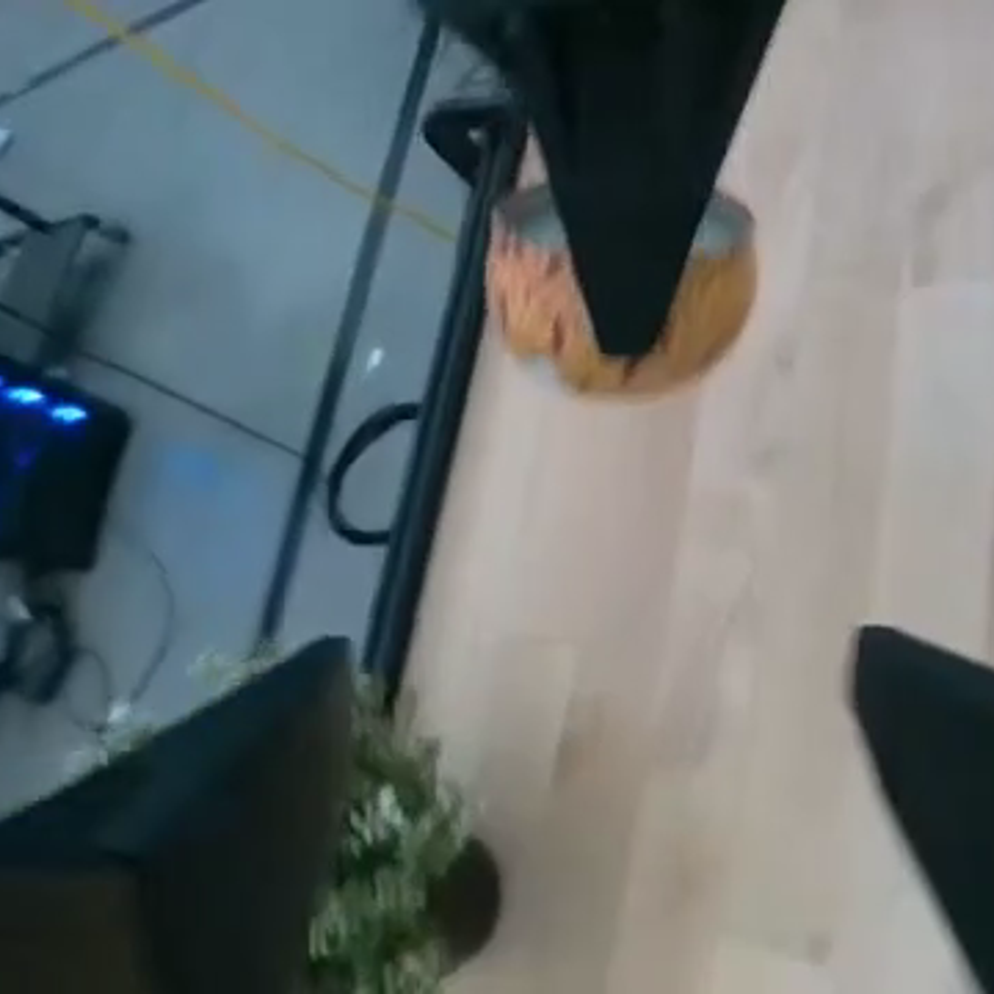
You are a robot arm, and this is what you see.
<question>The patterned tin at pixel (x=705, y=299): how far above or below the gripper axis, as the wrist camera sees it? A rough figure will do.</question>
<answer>31 millimeters up</answer>
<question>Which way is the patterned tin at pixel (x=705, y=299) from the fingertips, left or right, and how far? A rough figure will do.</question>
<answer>31 millimeters to the right</answer>
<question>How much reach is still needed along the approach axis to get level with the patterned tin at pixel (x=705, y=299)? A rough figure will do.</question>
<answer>100 millimeters</answer>
